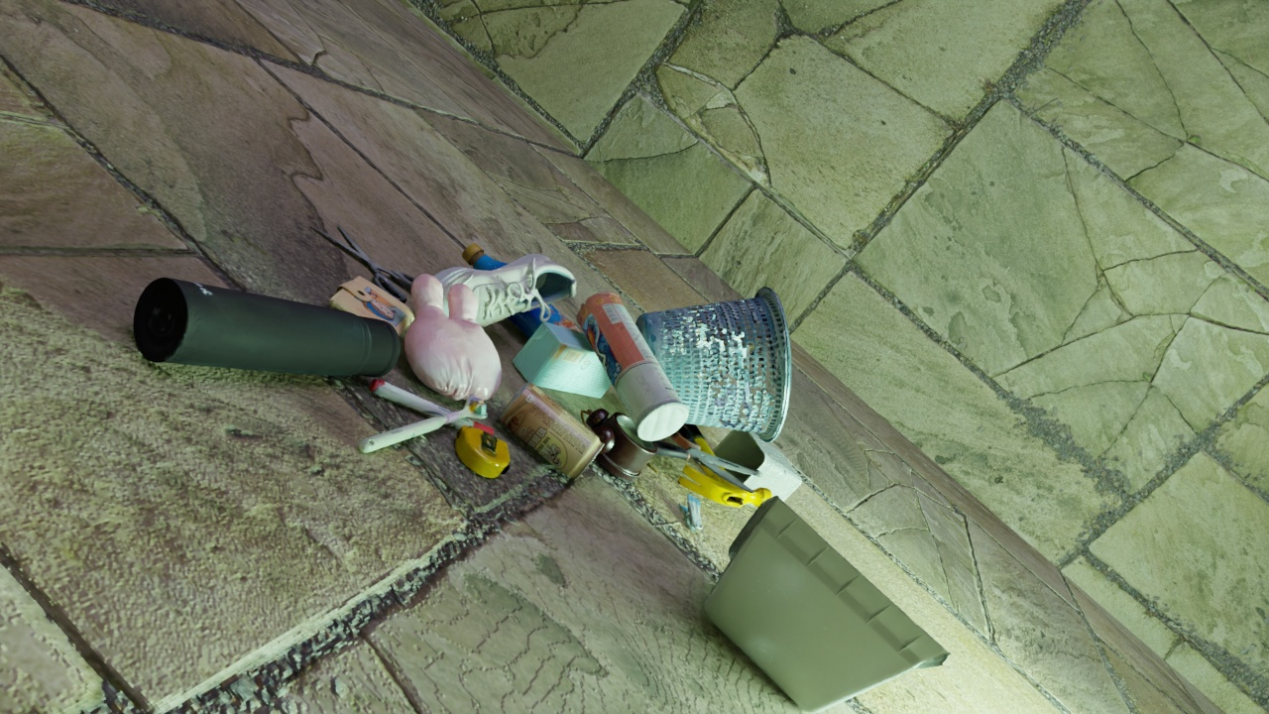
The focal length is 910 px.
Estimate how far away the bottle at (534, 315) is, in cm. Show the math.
Edge pixels: (472, 243), (567, 327)
True size across the line of sight ~ 18.7 cm
Size in the image = sqrt((567 - 472)**2 + (327 - 243)**2) = 127 px
Depth = focal length * true size / size in the image = 910 * 18.7 / 127 = 134.0 cm
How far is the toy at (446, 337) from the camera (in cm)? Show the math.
Edge pixels: (456, 283), (456, 400)
True size across the line of sight ~ 13.4 cm
Size in the image = 400 - 283 = 117 px
Depth = focal length * true size / size in the image = 910 * 13.4 / 117 = 104.2 cm
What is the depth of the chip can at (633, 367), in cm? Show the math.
Edge pixels: (596, 293), (670, 436)
True size across the line of sight ~ 21.3 cm
Size in the image = sqrt((670 - 596)**2 + (436 - 293)**2) = 161 px
Depth = focal length * true size / size in the image = 910 * 21.3 / 161 = 120.4 cm
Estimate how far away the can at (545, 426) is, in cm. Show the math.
Edge pixels: (511, 400), (590, 463)
True size across the line of sight ~ 11.7 cm
Size in the image = sqrt((590 - 511)**2 + (463 - 400)**2) = 101 px
Depth = focal length * true size / size in the image = 910 * 11.7 / 101 = 105.4 cm
